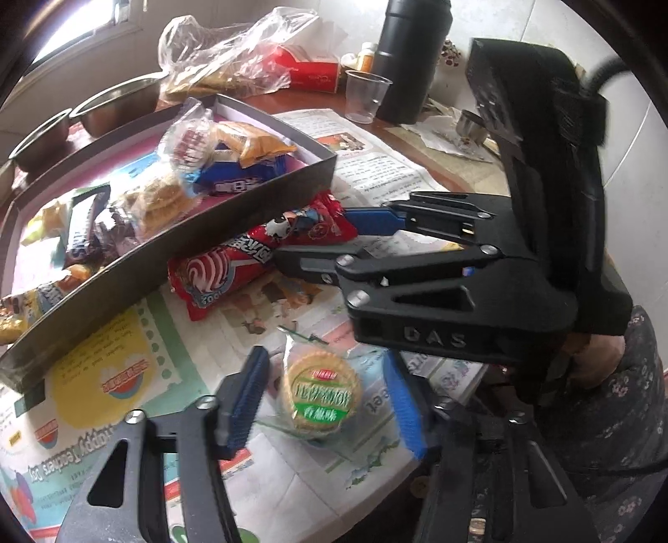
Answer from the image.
Operator: Estimate how far the point located at (319, 390) lies from point (517, 317) in the physical scene. Tell me briefly.
Robot: approx 0.075 metres
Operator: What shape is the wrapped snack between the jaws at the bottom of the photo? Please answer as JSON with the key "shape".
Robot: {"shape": "round"}
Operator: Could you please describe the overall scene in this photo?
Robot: Black gripper jaws reach over a table covered with printed paper, where several packaged snacks are lying. A tray holding more snack packets is on the left, with metal bowls and a clear plastic bag behind it. A second gripper is visible on the right, beside a person in dark patterned clothing.
Operator: Pick the nearer of the red bag located at (259, 255) and the point located at (319, 390). Tell me briefly.
Robot: The point located at (319, 390), it seems.
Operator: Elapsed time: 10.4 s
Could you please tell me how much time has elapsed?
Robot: The elapsed time is 10.4 s.
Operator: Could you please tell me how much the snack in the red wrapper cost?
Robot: I'm sorry, but the photo can't tell me its price.
